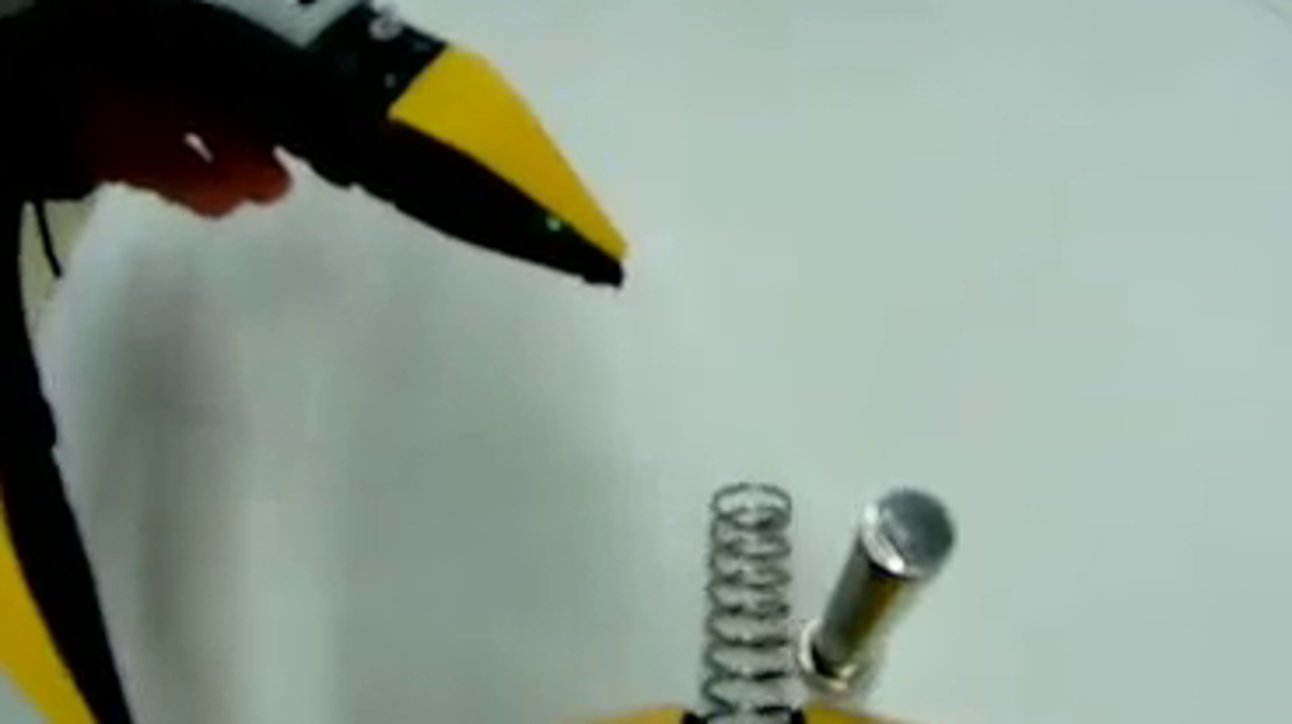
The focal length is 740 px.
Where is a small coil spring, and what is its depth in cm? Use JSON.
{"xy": [747, 708], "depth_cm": 12.1}
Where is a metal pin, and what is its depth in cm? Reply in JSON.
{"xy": [901, 540], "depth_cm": 8.4}
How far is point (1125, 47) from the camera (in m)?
0.29
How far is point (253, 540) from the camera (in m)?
0.14
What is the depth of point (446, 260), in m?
0.19
